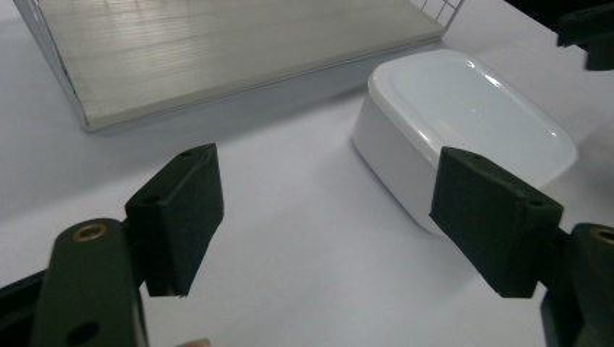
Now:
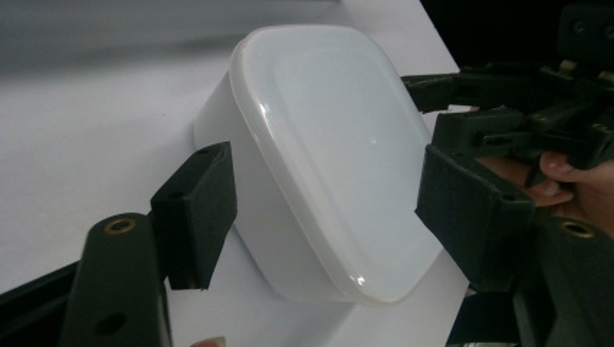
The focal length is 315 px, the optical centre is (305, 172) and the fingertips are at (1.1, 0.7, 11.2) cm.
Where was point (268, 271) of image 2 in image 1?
[418, 214]
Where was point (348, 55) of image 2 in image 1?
[446, 63]
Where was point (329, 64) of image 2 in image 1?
[432, 71]
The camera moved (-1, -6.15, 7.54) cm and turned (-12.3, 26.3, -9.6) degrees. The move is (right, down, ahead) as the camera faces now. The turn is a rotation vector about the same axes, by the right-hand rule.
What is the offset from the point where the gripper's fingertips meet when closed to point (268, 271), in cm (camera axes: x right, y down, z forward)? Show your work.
Match in image 1: (418, 214)
Lens distortion: small
With the camera's turn undone = (418, 214) rotated by (12.3, -26.3, 9.6) degrees = (266, 150)
Shift in y = 150 - 271 = -121 px
Pixels from centre = 150 - 172 = -22 px
Depth = (focal length · move down - pixels from centre · move ahead) / shift = (315 · (-6.15) - (-22) · 7.54) / (-121) = (-1937.25 - (-165.88)) / (-121) = -1771.37 / (-121) = 14.6 cm
Right of the camera = (x - centre x) · depth / focal length = (268 - 305) · 14.6 / 315 = -1.7 cm
Down from the camera = (y - centre y) · depth / focal length = (271 - 172) · 14.6 / 315 = 4.6 cm
Offset = (right, down, depth) - fingertips = (-1.7, 4.6, 14.6) - (1.1, 0.7, 11.2) = (-2.8, 3.9, 3.4) cm
Would the fingertips close on that exact spot? no
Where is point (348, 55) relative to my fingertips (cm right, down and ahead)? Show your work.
Match in image 1: (446, 63)
Lens distortion: small
With the camera's turn undone = (446, 63) rotated by (12.3, -26.3, 9.6) degrees = (320, 10)
Shift in y = 10 - 55 = -45 px
Pixels from centre = 10 - 172 = -162 px
Depth = (focal length · move down - pixels from centre · move ahead) / shift = (315 · (-6.15) - (-162) · 7.54) / (-45) = (-1937.25 - (-1221.48)) / (-45) = -715.77 / (-45) = 15.9 cm
Right of the camera = (x - centre x) · depth / focal length = (348 - 305) · 15.9 / 315 = 2.2 cm
Down from the camera = (y - centre y) · depth / focal length = (55 - 172) · 15.9 / 315 = -5.9 cm
Offset = (right, down, depth) - fingertips = (2.2, -5.9, 15.9) - (1.1, 0.7, 11.2) = (1.1, -6.6, 4.7) cm
Would the fingertips close on that exact spot? no
